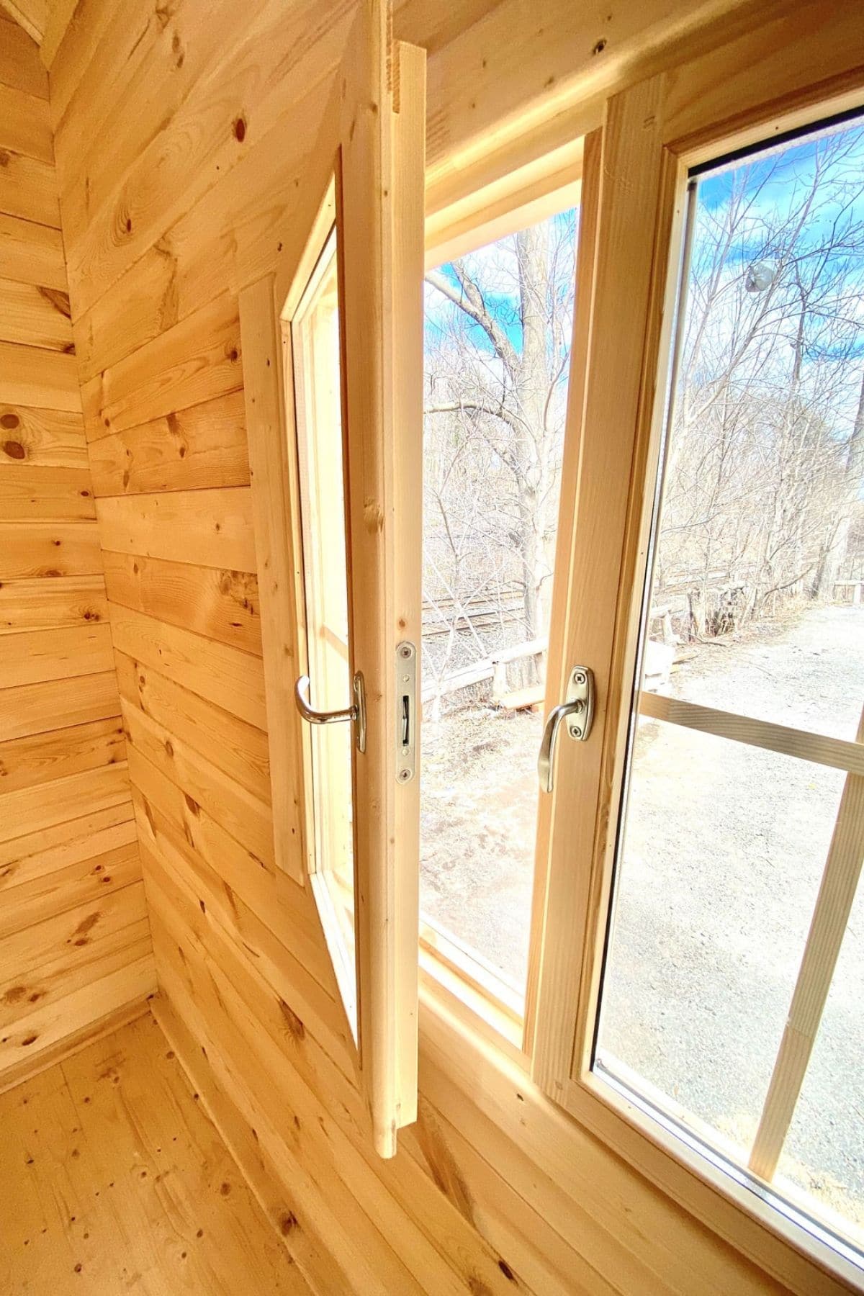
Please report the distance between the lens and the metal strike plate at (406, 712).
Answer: 66.4 cm.
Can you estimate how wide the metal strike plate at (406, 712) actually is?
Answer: 2.0 cm.
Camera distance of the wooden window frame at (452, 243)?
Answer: 79.6 cm.
